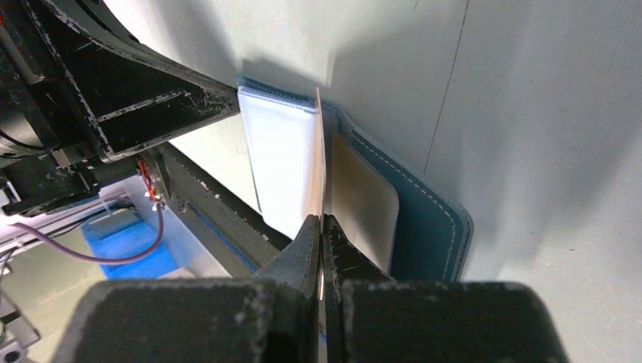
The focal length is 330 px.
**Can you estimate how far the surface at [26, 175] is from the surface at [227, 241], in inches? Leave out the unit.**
9.4

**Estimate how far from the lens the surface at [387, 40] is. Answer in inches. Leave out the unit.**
4.4

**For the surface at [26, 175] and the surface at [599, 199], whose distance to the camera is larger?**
surface at [26, 175]

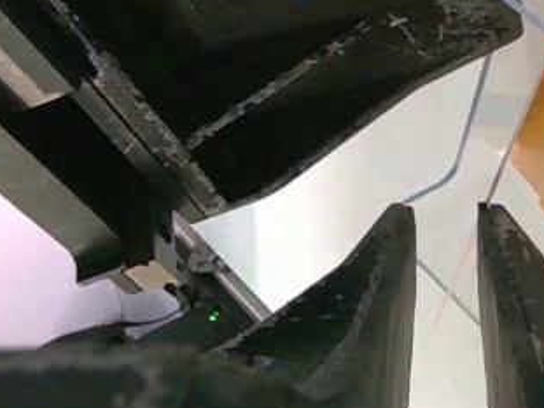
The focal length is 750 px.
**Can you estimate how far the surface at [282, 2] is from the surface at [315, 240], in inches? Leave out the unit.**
11.4

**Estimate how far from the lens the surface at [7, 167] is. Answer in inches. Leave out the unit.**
5.4

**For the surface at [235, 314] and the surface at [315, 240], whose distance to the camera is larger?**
surface at [235, 314]

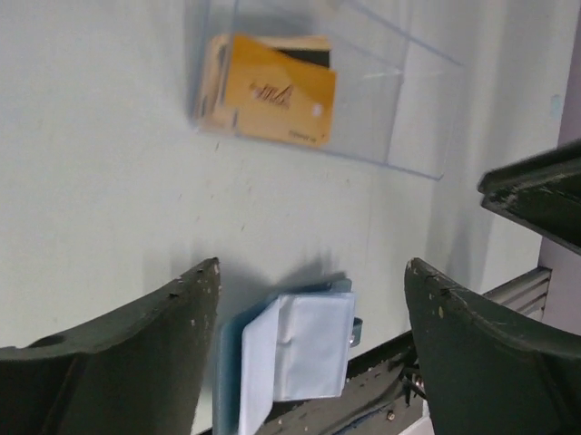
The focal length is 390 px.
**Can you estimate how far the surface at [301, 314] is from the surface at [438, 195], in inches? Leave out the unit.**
8.4

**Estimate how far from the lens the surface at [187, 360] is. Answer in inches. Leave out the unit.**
4.5

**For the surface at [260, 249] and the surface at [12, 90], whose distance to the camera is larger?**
surface at [260, 249]

